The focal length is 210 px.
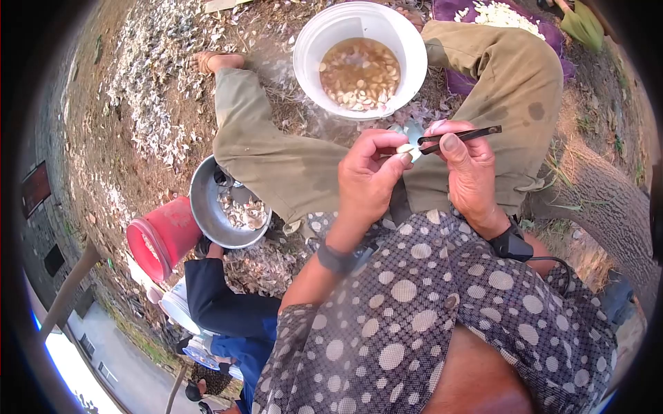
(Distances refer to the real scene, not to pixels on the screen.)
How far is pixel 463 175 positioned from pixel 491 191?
4.7 centimetres

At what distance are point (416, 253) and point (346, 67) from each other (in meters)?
0.57

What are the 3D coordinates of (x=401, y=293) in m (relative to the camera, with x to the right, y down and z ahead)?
(0.059, 0.082, 0.201)

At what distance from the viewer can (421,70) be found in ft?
1.14

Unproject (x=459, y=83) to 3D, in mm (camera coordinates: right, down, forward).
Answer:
(377, -421, 518)

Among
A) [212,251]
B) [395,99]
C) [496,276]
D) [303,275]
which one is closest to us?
[496,276]

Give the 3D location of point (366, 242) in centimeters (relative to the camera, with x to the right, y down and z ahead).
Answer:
(3.8, 4.8, 34.5)

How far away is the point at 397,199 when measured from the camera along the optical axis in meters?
0.33

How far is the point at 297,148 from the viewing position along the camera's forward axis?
407 millimetres

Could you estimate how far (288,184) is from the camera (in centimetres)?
40.8

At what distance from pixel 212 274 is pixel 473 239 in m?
0.85

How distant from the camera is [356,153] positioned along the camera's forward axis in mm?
247

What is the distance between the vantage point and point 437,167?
13.61 inches

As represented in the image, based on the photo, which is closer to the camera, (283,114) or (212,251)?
(283,114)

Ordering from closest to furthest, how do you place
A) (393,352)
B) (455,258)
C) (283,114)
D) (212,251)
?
(393,352) → (455,258) → (283,114) → (212,251)

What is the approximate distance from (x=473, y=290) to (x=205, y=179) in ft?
3.14

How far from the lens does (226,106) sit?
440 mm

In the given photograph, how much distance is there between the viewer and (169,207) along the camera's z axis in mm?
749

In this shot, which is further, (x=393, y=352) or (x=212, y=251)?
(x=212, y=251)

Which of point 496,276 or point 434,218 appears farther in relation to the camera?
point 434,218

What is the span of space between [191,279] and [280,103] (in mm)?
738

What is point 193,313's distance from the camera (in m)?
0.55

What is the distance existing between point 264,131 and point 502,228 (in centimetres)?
48.7
